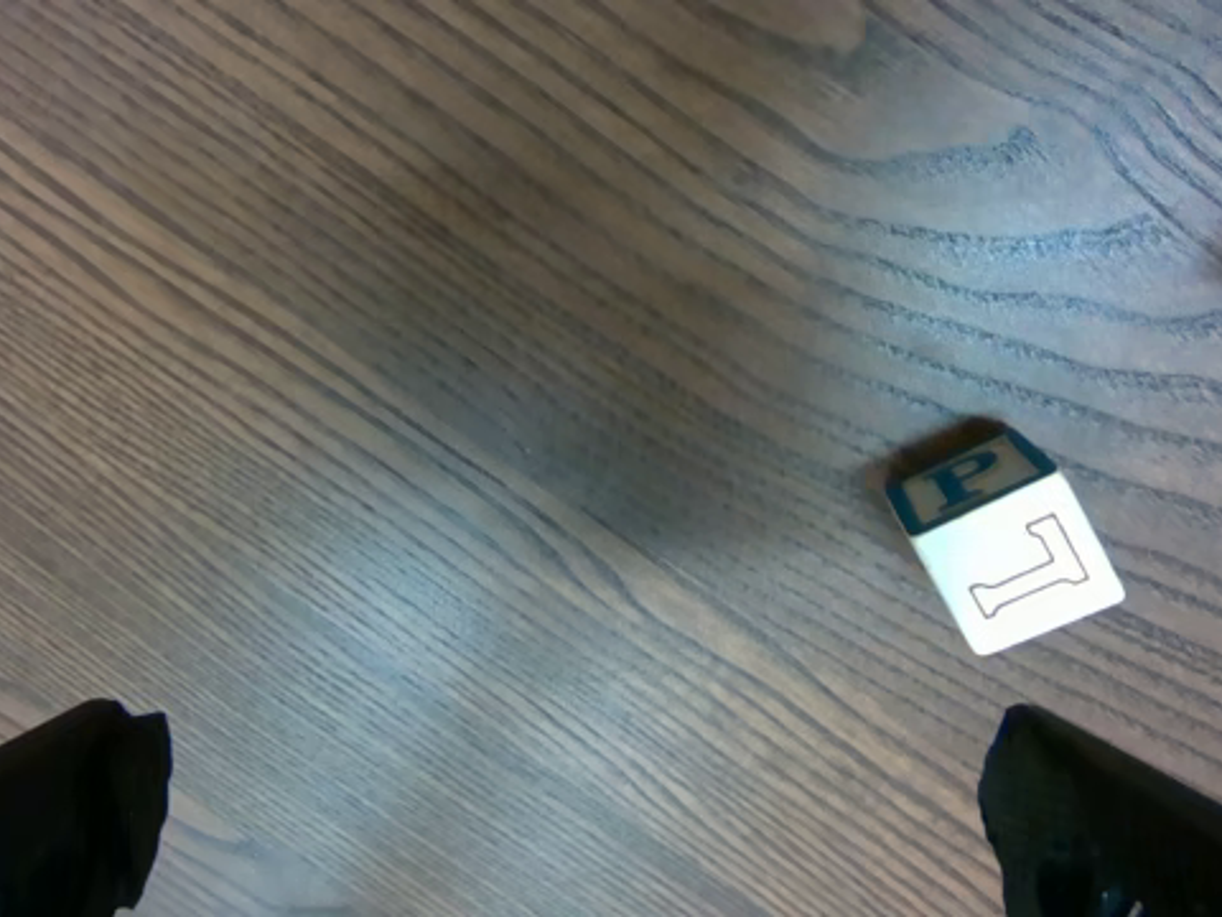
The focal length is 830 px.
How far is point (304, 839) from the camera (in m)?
0.26
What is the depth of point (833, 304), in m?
0.18
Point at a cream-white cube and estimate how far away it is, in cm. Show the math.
Position in the image: (989, 513)
Edges: (959, 454), (1050, 628)
Size in the image = sqrt((1050 - 959)**2 + (628 - 454)**2) = 196 px
True size ~ 3.9 cm
Depth = focal length * true size / size in the image = 830 * 3.9 / 196 = 16.5 cm
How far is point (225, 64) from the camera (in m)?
0.19
